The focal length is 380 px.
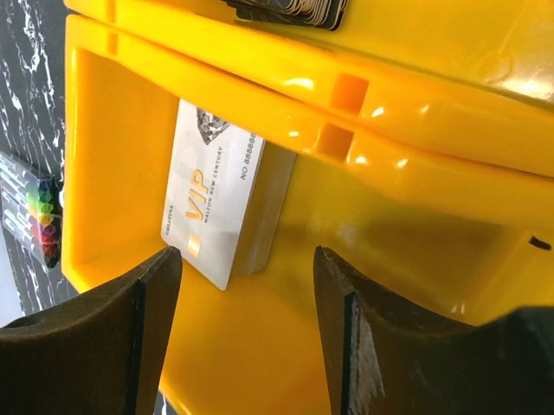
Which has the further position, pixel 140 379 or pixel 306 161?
pixel 306 161

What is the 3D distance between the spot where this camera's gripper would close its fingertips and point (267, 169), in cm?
3.8

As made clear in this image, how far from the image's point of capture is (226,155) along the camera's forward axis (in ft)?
0.534

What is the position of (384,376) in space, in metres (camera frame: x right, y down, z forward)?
(0.019, 0.029, 0.065)

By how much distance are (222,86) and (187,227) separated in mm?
110

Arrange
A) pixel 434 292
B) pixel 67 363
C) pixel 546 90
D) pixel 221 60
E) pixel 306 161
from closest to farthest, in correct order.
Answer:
pixel 67 363 < pixel 221 60 < pixel 546 90 < pixel 434 292 < pixel 306 161

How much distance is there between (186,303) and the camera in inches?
6.64

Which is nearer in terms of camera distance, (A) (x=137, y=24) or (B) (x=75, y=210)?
(A) (x=137, y=24)

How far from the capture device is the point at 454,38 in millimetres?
125

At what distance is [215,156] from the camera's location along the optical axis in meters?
0.167

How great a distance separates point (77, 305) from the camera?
0.278 feet

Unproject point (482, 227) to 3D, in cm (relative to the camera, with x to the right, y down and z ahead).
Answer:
(7.0, 0.7, 13.0)

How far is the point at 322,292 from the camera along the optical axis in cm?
12.7

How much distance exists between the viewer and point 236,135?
0.516 feet

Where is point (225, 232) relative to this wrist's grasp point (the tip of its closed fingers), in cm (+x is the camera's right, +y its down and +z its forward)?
(-1.1, -0.8, 2.4)

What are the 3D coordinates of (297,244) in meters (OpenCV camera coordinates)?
(0.010, 0.018, 0.182)

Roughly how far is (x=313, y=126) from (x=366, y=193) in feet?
0.275

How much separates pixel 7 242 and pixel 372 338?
24.43 inches

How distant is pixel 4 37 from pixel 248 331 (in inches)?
16.78

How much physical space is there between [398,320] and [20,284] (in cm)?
61.5

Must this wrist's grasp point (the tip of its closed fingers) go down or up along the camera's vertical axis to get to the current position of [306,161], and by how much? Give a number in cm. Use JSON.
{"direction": "up", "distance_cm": 4.0}

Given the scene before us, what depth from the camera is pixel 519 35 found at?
114 mm

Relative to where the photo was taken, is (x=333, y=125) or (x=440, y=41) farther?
(x=440, y=41)

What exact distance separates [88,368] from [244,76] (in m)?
0.070

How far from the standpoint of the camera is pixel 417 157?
6.8 centimetres

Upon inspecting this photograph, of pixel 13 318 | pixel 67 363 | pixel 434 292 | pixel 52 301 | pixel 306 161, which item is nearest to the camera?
pixel 67 363

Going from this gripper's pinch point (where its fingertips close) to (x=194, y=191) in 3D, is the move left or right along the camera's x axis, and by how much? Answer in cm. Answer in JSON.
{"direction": "left", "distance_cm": 2.7}
